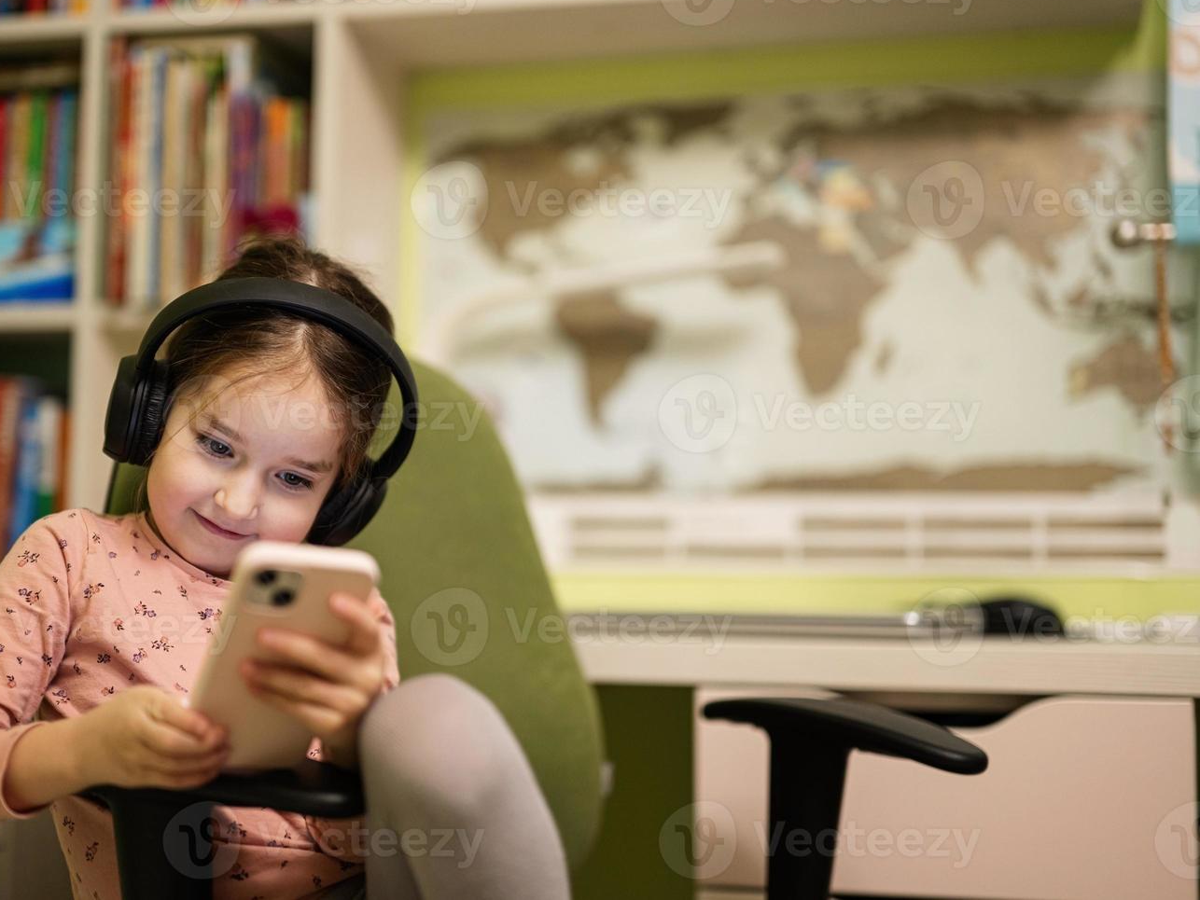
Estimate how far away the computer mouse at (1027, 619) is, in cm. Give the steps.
Endpoints: (981, 616), (1061, 616)
Physical span ≈ 8.5 cm
Span in pixels = 1061 - 981 = 80 px
Focal length ≈ 1200 px
Distance from the camera = focal length · physical span / span in pixels = 1200 · 8.5 / 80 = 127.5 cm
